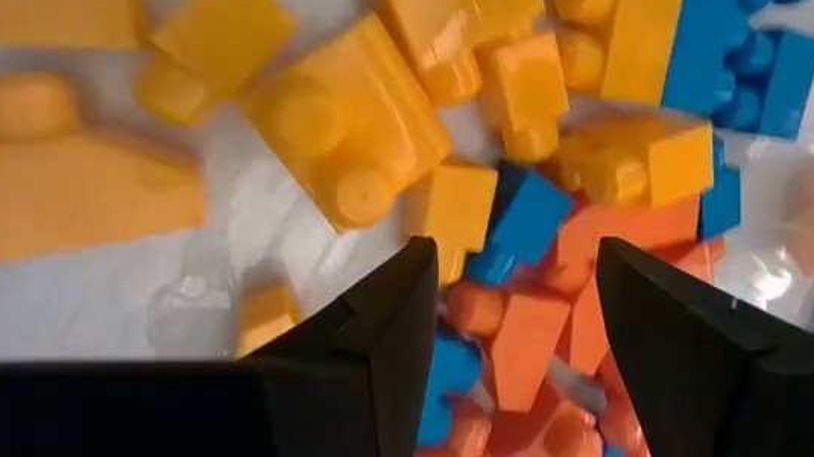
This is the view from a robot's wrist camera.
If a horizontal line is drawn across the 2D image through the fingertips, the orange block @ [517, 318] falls below it.
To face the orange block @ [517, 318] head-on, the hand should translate 0.5 inches right and 3.7 inches down.
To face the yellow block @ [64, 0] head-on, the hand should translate 5.2 inches left and 2.2 inches up.
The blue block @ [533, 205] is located 5.0 inches from the end effector's fingertips.
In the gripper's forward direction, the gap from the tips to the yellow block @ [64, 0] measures 2.4 inches.
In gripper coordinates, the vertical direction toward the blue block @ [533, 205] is down.
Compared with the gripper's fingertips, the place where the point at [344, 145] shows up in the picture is higher.
